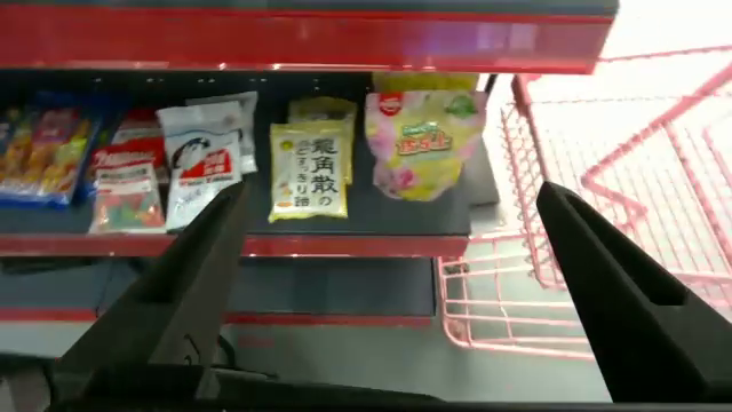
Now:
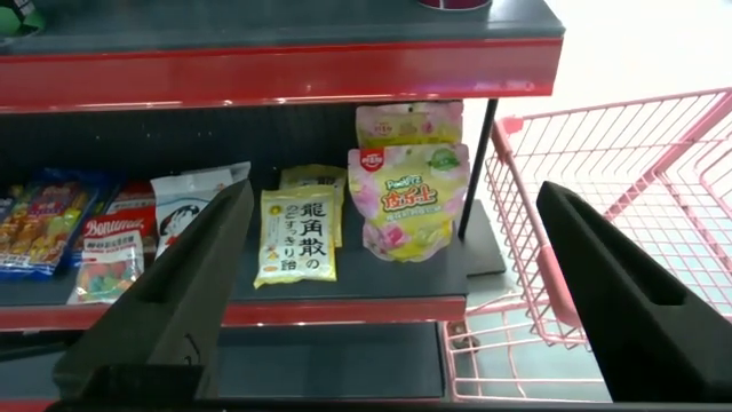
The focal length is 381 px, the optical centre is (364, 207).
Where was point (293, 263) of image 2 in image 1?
[306, 200]
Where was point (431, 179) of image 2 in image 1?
[448, 126]
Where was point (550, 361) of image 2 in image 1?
[532, 287]
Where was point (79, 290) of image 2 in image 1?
[98, 220]
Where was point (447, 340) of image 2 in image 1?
[441, 267]
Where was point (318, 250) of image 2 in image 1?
[330, 187]
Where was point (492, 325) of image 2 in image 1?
[482, 253]
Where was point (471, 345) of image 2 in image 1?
[462, 270]
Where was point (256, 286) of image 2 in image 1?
[271, 221]
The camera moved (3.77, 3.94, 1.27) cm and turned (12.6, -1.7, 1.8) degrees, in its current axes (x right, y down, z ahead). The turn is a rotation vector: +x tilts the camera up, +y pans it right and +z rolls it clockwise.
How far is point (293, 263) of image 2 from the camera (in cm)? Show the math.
Match in image 1: (306, 200)
Lens distortion: small
Corrected for the turn = (306, 200) rotated by (-12.6, 1.7, -1.8) degrees = (318, 286)
Disparity in x = 318 − 293 = 25 px
Pixels from centre = 318 − 364 = -46 px
Depth = (focal length × move right − pixels from centre × move ahead) ÷ disparity = (381 × 3.77 − (-46) × 1.27) ÷ 25 = (1436.37 − (-58.42)) ÷ 25 = 1494.79 ÷ 25 = 59.8 cm
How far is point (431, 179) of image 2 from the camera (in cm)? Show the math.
Match in image 1: (448, 126)
Lens distortion: small
Corrected for the turn = (448, 126) rotated by (-12.6, 1.7, -1.8) degrees = (457, 208)
Disparity in y = 208 − 179 = 29 px
Pixels from centre = 208 − 207 = 1 px
Depth = (focal length × move down − pixels from centre × move ahead) ÷ disparity = (381 × 3.94 − 1 × 1.27) ÷ 29 = (1501.14 − 1.27) ÷ 29 = 1499.87 ÷ 29 = 51.7 cm
